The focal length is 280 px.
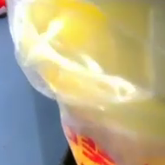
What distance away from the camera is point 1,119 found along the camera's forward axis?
317 mm

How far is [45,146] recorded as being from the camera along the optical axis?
11.41 inches

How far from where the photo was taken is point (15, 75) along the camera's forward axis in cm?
37.4

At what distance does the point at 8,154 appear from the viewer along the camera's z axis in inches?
11.14

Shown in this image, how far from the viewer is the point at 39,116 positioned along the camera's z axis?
1.054 feet

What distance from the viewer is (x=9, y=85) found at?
0.360 m

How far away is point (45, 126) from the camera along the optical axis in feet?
1.017

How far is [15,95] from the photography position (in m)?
0.346

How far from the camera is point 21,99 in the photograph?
13.44 inches
